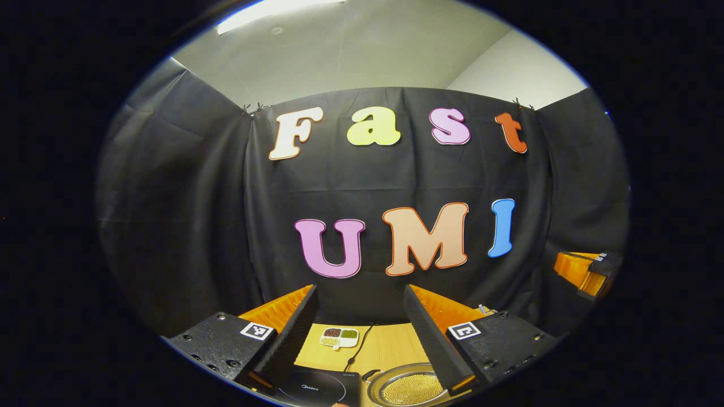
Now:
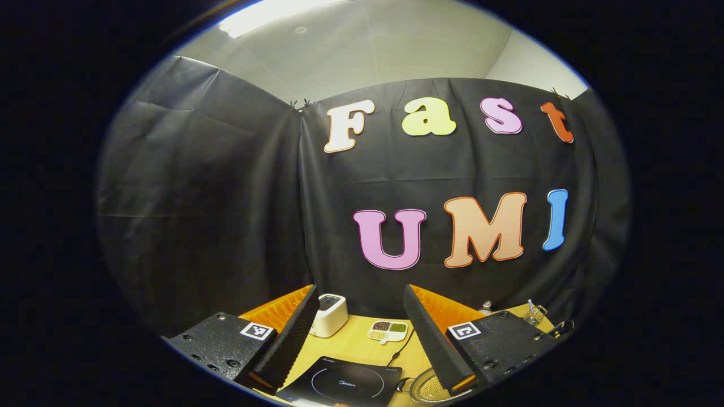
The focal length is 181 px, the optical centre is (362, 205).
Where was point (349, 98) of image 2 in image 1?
[300, 104]
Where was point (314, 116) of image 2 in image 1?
[264, 121]
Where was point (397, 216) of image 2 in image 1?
[336, 225]
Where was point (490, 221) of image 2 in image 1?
[430, 231]
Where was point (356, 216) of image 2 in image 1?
[297, 225]
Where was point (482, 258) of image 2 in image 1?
[424, 266]
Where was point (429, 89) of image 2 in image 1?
[380, 98]
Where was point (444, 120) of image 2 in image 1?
[390, 130]
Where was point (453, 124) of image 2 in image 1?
[398, 134]
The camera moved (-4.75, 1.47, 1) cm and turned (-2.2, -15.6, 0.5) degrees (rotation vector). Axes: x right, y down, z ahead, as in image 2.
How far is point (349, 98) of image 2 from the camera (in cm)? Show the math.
In image 1: (300, 104)
Lens distortion: too large to triangulate
Depth ≈ 84.9 cm
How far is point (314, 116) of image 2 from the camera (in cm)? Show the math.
In image 1: (264, 121)
Lens distortion: too large to triangulate
Depth ≈ 93.2 cm
